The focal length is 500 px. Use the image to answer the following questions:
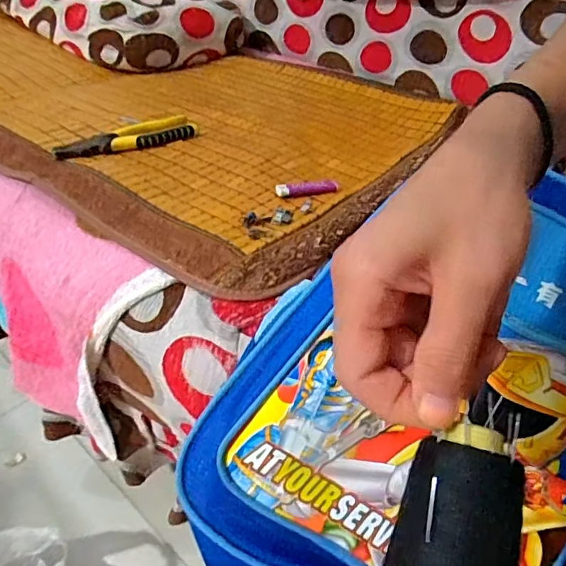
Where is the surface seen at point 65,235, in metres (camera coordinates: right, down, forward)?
(-0.228, -0.054, 0.587)

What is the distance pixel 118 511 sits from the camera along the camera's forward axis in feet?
2.542

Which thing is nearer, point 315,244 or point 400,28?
point 315,244

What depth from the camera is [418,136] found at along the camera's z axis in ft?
2.575

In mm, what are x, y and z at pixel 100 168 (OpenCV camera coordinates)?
(-224, -149, 679)

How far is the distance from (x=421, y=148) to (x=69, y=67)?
2.486 ft

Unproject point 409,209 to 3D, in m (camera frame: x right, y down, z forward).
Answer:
(0.046, -0.026, 0.172)

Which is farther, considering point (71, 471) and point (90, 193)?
point (71, 471)

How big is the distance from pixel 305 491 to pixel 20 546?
0.465m

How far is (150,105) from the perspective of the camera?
872 millimetres

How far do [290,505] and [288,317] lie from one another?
0.129 m

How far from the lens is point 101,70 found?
3.470ft

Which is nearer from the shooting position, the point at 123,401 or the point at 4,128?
the point at 123,401

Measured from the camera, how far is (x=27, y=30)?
3.965 feet

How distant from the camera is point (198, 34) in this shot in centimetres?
108.0

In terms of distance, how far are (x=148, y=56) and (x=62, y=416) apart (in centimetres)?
71.7

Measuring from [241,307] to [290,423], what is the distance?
163mm

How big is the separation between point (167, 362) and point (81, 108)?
0.557 m

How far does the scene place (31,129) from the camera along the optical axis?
0.776 meters

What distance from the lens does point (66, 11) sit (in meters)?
1.122

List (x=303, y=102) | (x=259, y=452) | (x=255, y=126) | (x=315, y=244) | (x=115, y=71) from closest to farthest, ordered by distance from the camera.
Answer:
(x=259, y=452) → (x=315, y=244) → (x=255, y=126) → (x=303, y=102) → (x=115, y=71)

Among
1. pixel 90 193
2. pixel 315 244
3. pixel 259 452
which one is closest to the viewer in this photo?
pixel 259 452

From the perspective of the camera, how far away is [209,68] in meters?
1.073
